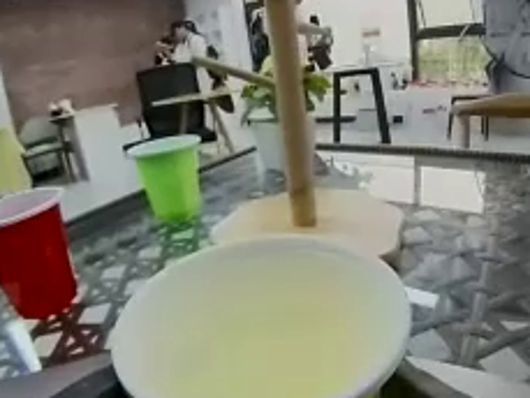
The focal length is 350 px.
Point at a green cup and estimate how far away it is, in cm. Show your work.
Location: (167, 160)
Opposite edges: (141, 179), (199, 177)
Apparent size = sqrt((199 - 141)**2 + (179 - 177)**2) = 58 px
Actual size ~ 5.6 cm
Depth = focal length * actual size / apparent size = 350 * 5.6 / 58 = 33.8 cm
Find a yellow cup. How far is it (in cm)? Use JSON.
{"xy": [265, 345], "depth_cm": 7.6}
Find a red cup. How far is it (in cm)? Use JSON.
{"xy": [19, 234], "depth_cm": 18.5}
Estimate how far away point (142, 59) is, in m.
5.09
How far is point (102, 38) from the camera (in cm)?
459.3
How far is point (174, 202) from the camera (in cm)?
33.6
